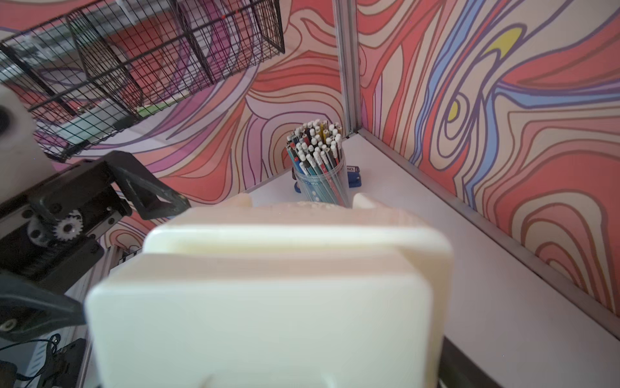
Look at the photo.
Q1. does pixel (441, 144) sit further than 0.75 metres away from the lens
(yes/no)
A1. No

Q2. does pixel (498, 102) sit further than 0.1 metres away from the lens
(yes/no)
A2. Yes

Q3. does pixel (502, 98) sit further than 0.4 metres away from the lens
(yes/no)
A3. No

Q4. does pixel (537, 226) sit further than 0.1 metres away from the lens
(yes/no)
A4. Yes

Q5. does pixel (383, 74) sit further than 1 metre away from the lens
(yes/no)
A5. No

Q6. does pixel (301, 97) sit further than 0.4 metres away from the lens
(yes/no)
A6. Yes

